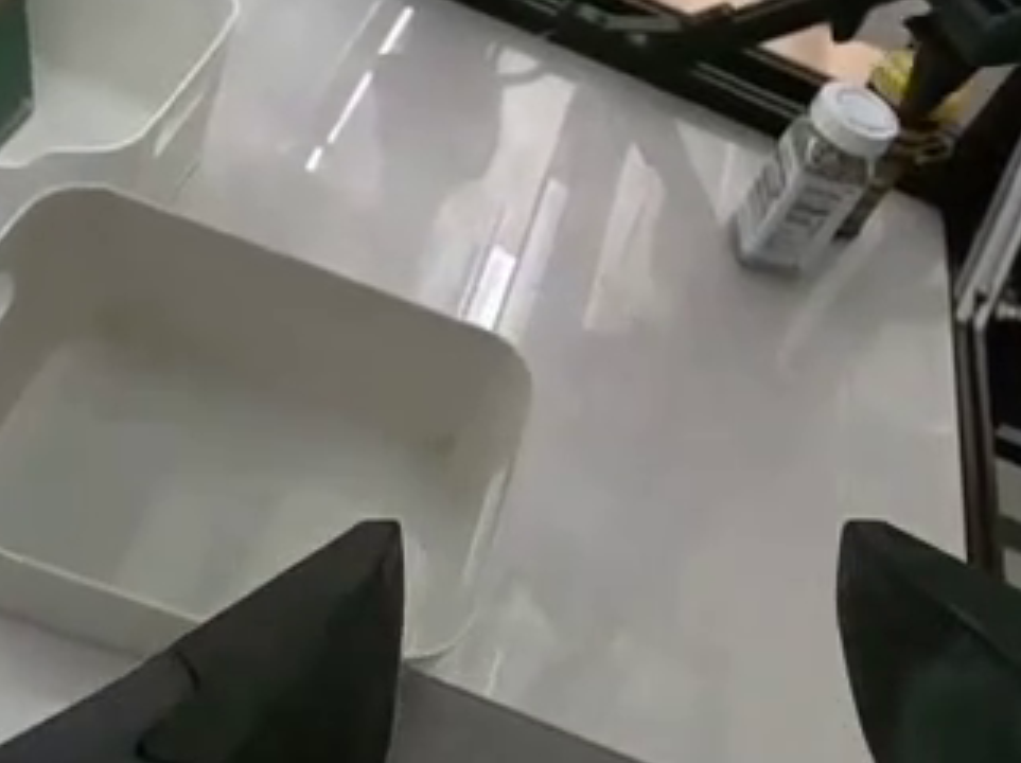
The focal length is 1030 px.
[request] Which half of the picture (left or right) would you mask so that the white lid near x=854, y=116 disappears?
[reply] right
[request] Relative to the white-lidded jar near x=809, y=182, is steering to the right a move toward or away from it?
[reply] toward
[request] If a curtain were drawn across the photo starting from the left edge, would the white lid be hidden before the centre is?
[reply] no
